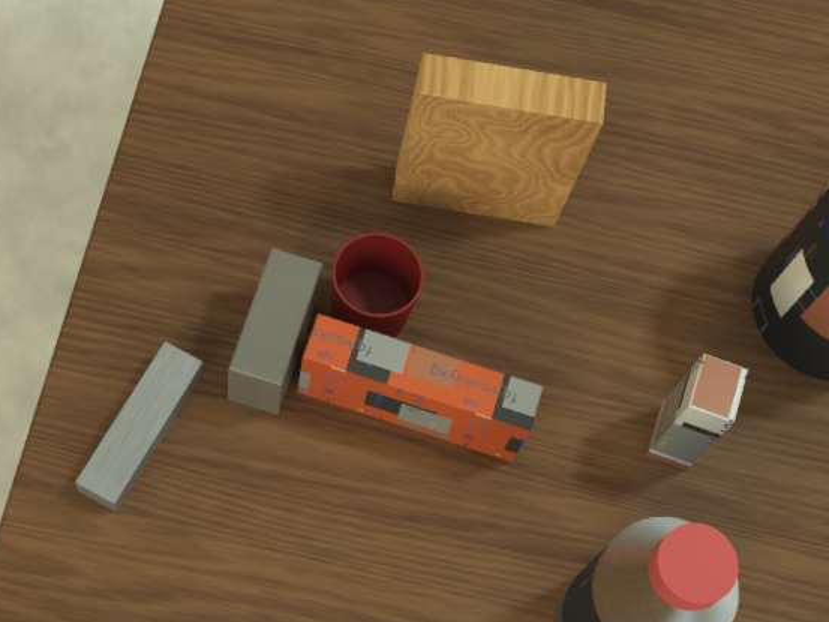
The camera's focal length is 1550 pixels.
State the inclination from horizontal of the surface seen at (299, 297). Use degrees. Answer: about 0 deg
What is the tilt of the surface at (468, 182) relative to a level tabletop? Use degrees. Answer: about 90 deg
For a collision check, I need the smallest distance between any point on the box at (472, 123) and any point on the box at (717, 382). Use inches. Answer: about 4 inches
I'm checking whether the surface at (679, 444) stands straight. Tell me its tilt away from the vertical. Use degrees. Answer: about 0 deg
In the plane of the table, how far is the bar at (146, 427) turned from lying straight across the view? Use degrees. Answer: about 63 deg
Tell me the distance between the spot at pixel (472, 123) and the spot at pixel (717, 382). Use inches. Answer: about 6 inches
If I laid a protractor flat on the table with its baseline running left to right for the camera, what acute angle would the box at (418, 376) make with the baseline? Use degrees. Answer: about 17 deg
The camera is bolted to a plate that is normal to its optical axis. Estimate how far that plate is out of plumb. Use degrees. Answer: about 66 deg
